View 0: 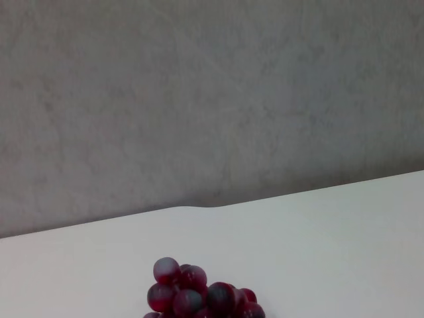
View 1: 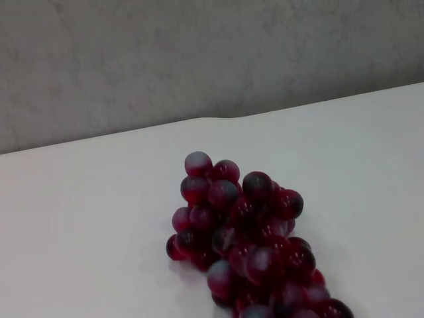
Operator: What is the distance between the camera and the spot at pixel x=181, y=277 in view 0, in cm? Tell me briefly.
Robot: Roughly 25.4 cm from the viewpoint.
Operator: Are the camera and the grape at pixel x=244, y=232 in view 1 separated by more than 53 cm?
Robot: no
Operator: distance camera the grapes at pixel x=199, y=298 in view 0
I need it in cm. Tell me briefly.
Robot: Approximately 23.4 cm.
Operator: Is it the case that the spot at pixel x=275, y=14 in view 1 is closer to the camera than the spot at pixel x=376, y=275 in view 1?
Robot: no
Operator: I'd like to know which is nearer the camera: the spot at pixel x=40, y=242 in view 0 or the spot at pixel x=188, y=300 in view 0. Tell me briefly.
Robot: The spot at pixel x=188, y=300 in view 0 is nearer the lens.
